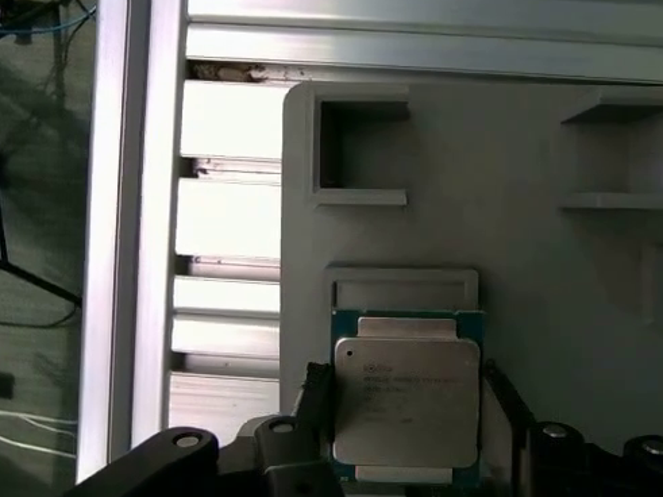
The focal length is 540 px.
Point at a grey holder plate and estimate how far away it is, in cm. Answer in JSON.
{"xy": [554, 265], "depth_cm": 20.7}
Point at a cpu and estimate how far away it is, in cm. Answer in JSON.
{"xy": [409, 400], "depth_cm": 15.3}
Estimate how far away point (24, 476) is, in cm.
108.3
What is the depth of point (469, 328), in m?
0.160
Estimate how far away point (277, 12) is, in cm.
21.5
